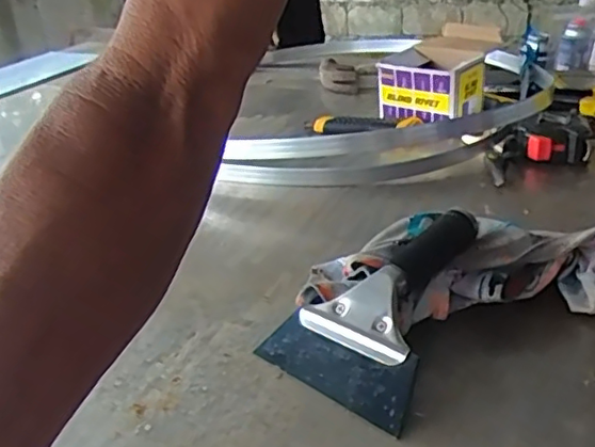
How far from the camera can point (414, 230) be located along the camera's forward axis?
501 millimetres

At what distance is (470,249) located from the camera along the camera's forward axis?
463 mm

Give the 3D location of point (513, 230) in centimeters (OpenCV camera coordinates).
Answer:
(16.1, 0.5, 46.7)

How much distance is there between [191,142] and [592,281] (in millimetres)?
309

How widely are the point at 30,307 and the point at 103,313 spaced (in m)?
0.033

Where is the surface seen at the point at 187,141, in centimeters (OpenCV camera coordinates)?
(-5.0, -3.7, 29.5)

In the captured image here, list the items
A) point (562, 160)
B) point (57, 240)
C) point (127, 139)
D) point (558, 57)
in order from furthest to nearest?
point (558, 57) → point (562, 160) → point (127, 139) → point (57, 240)

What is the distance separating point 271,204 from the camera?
0.654 m

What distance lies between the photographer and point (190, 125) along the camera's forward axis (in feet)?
0.967

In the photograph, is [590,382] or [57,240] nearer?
[57,240]

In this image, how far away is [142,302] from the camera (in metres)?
0.279

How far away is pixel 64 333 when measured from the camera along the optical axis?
0.779 ft

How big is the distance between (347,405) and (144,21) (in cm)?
24.3

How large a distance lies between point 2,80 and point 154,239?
47.40 inches

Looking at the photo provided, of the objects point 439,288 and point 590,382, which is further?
point 439,288

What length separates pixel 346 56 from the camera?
40.57 inches

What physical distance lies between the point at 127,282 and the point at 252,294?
0.247m

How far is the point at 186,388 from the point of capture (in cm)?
41.9

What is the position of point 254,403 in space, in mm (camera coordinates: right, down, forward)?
(-27, 114, 400)

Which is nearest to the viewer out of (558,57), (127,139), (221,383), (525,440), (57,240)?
(57,240)

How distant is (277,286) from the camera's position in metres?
0.521

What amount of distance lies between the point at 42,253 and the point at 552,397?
1.008 ft

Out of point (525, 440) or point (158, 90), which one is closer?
point (158, 90)
